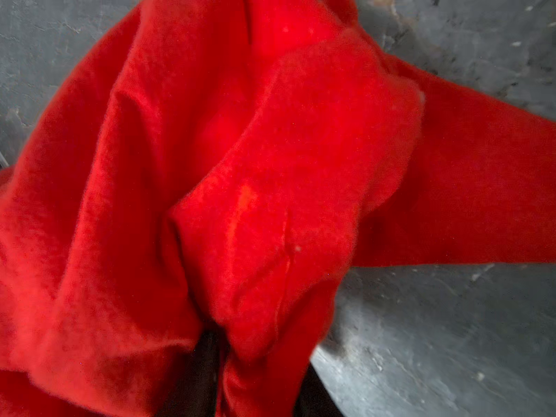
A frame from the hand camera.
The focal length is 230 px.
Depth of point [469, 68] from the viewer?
0.117 metres
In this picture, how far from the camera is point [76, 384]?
0.057 metres
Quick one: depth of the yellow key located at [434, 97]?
I can't find the yellow key in this picture.
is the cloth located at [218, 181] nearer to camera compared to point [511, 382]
Yep
